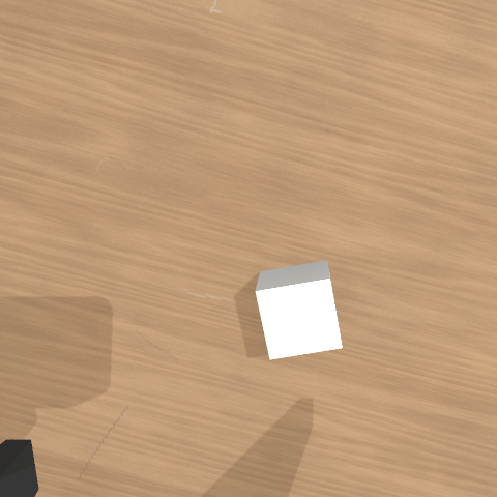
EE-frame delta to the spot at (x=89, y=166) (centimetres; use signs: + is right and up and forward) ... (-6.9, 3.4, 10.9)
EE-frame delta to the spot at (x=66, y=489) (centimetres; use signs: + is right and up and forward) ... (-8.9, -9.3, 10.1)
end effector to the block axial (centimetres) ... 8.2
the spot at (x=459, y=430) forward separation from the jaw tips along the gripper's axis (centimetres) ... 10.2
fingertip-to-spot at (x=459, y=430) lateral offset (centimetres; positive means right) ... 6.3
